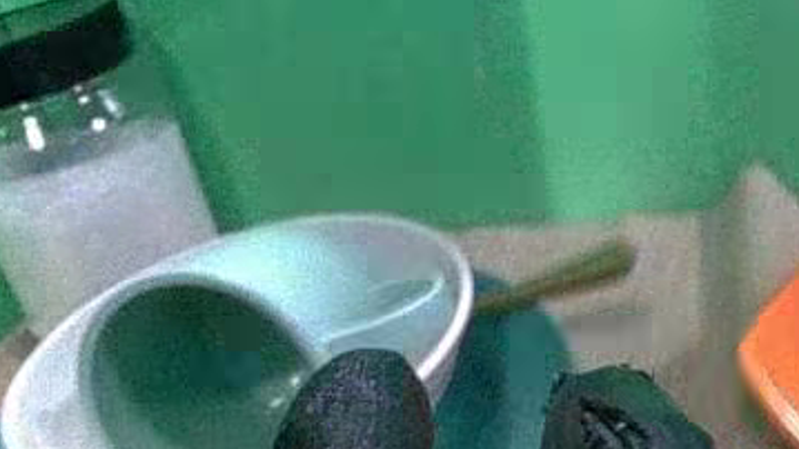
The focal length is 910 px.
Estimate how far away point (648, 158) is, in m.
0.422
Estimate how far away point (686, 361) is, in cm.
33.8
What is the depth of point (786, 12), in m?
0.375
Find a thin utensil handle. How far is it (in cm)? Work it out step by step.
Position in the image: (608, 261)
Opposite edges: (487, 314), (632, 251)
Span in pixels = √((632 − 487)² + (314 − 251)²) = 158 px
Real span ≈ 5.8 cm
Distance = focal length × real span / span in pixels = 910 × 5.8 / 158 = 33.4 cm
